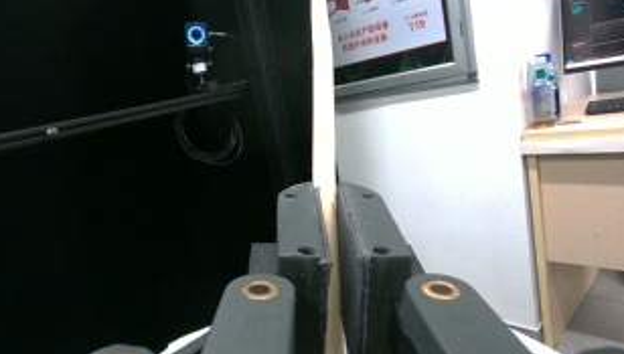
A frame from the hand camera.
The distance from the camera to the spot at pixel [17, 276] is 3.7 ft.
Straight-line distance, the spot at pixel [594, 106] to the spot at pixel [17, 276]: 5.8 ft.
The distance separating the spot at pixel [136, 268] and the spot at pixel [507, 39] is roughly 4.3 ft.
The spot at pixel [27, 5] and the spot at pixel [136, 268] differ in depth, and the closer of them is the spot at pixel [27, 5].
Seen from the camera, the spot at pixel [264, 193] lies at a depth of 5.6 ft.
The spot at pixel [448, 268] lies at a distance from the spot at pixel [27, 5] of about 5.1 ft.
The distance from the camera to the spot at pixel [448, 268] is 5.3 ft.
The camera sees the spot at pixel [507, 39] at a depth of 4.2 ft.
